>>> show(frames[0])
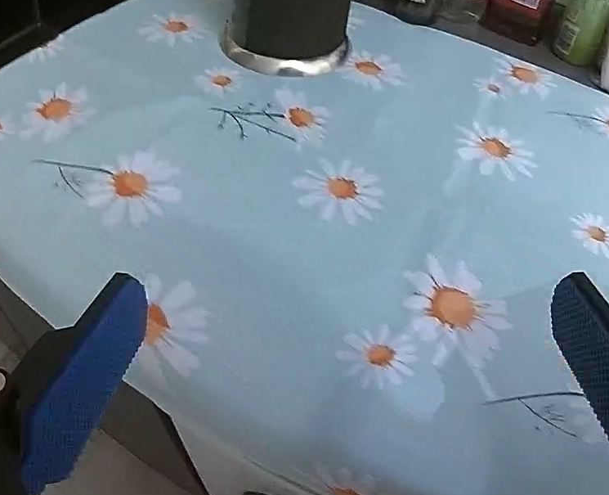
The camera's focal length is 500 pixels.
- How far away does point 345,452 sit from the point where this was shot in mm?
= 217
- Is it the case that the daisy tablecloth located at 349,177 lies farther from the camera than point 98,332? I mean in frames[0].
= yep
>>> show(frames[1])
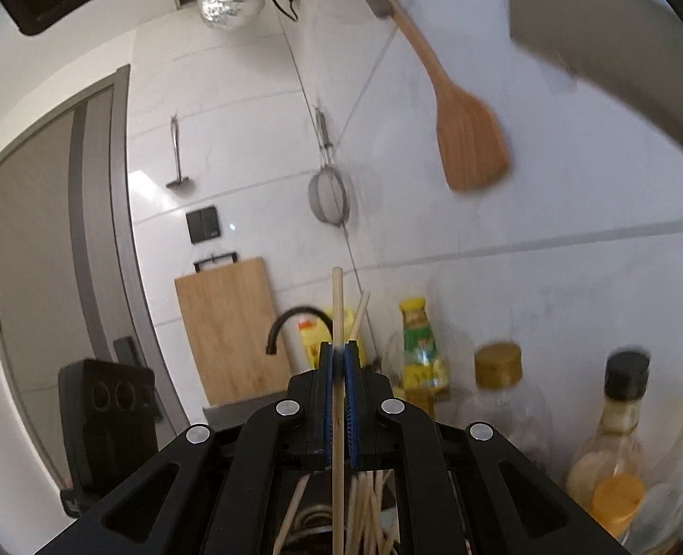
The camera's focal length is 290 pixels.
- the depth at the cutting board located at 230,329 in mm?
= 708
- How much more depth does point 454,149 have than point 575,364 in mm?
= 83
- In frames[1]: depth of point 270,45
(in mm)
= 754
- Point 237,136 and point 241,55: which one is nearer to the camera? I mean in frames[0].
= point 237,136
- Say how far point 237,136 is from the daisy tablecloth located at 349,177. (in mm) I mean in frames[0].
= 84
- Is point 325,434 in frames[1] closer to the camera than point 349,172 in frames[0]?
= yep
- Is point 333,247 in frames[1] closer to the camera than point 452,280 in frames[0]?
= nope
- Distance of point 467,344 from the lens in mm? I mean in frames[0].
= 254
